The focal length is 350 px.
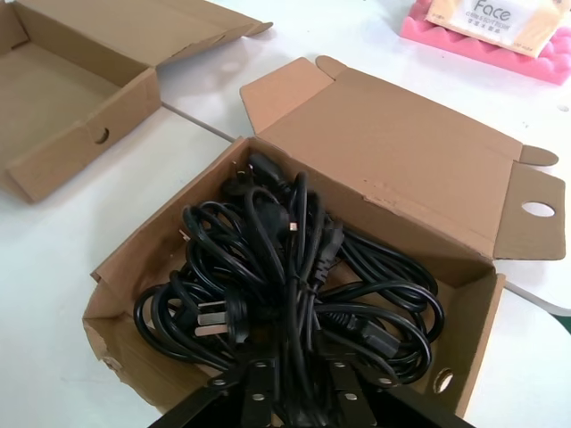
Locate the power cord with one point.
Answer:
(285, 268)

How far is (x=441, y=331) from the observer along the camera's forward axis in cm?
26.7

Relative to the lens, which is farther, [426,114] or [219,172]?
[426,114]

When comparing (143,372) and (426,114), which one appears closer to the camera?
(143,372)

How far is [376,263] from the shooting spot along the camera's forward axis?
285 mm

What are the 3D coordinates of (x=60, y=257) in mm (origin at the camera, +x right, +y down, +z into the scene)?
(-199, 36, 303)

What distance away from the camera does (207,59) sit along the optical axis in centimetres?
47.1

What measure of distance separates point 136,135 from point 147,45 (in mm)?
118

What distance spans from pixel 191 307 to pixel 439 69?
17.98 inches

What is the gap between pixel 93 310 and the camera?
0.809ft

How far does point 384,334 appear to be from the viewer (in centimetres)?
24.5

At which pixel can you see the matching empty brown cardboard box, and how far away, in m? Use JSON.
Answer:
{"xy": [81, 134], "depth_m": 0.329}

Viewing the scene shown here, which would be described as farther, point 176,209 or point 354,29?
point 354,29

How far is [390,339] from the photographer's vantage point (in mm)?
245

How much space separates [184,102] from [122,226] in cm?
18.0

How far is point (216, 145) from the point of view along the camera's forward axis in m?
0.39

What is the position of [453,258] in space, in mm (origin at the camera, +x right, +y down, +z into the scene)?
(137, 35, 286)

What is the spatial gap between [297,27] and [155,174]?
33.0cm

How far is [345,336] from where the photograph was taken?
0.810 feet
